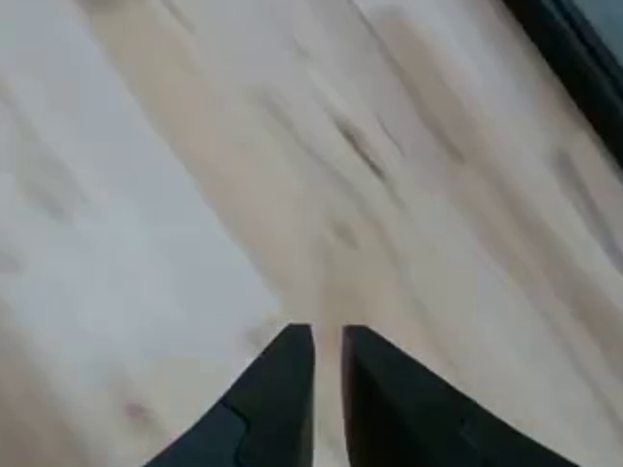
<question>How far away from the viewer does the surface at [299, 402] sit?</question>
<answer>About 7.6 centimeters</answer>
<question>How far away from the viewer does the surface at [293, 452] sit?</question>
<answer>About 6.4 centimeters</answer>
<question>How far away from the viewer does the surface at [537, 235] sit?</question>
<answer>About 31.4 centimeters</answer>
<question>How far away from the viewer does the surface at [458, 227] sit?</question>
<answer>About 29.8 centimeters</answer>
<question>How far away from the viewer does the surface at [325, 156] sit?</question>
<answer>About 28.2 centimeters</answer>
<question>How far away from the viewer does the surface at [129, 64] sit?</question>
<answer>About 25.6 centimeters</answer>
